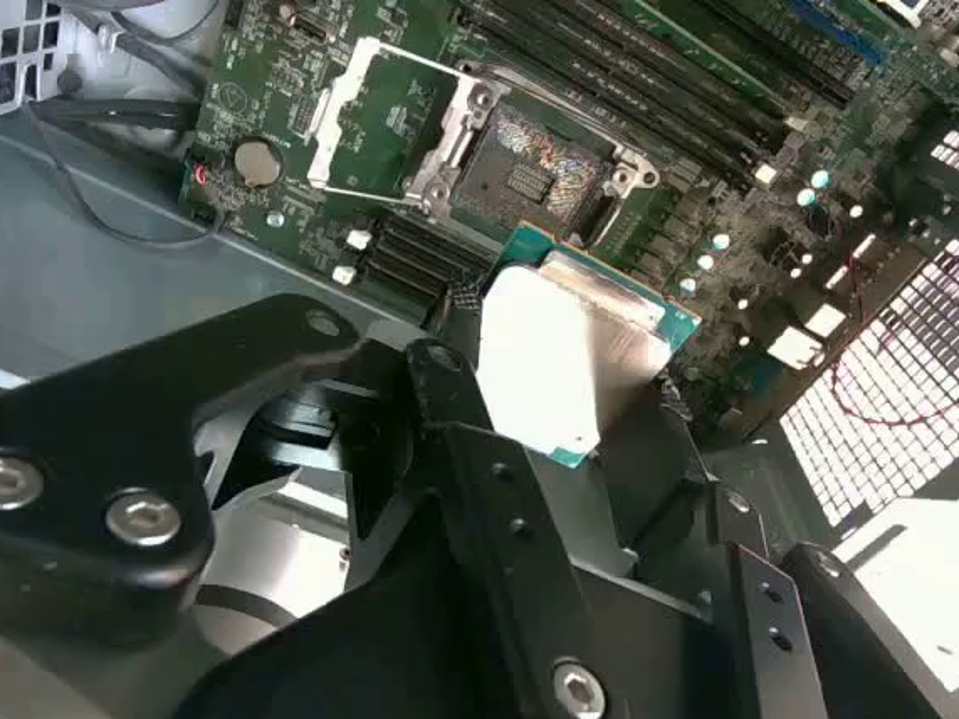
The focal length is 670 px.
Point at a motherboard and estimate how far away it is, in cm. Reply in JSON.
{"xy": [706, 143], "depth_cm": 29.3}
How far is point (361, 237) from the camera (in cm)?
30.6
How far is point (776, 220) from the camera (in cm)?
31.4
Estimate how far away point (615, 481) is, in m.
0.143
